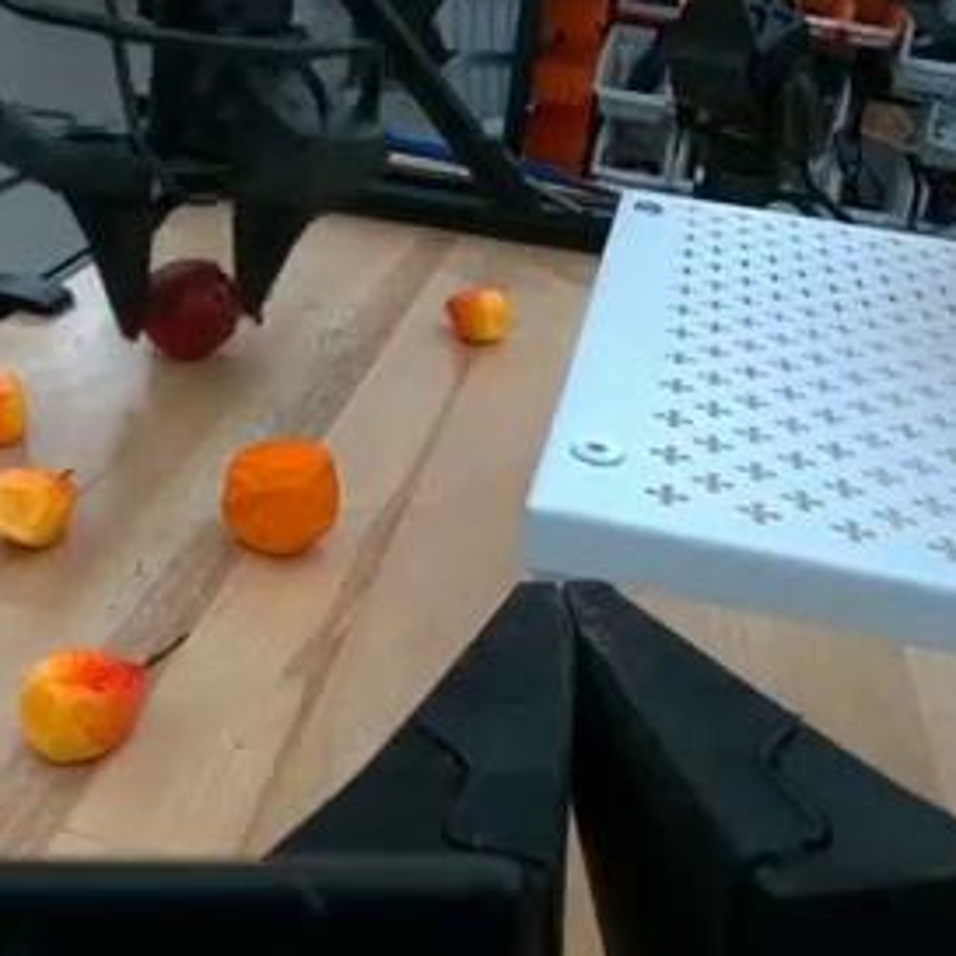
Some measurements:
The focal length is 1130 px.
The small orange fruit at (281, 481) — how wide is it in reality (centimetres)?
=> About 4.0 centimetres, judging by the image.
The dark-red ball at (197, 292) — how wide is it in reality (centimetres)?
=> About 4.1 centimetres, judging by the image.
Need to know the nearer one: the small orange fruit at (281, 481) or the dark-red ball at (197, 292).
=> The small orange fruit is nearer.
